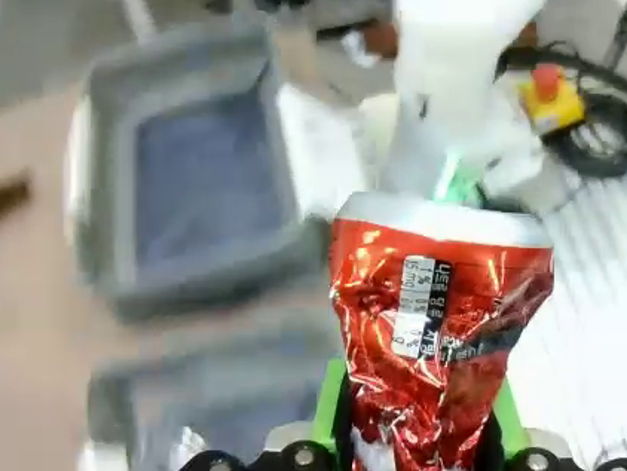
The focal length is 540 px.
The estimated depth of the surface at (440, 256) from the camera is 10 centimeters.
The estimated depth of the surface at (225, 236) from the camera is 56 centimeters.
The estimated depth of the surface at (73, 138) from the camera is 53 centimeters.
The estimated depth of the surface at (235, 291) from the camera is 50 centimeters.
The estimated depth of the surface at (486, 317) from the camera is 10 centimeters.
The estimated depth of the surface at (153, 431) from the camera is 44 centimeters.
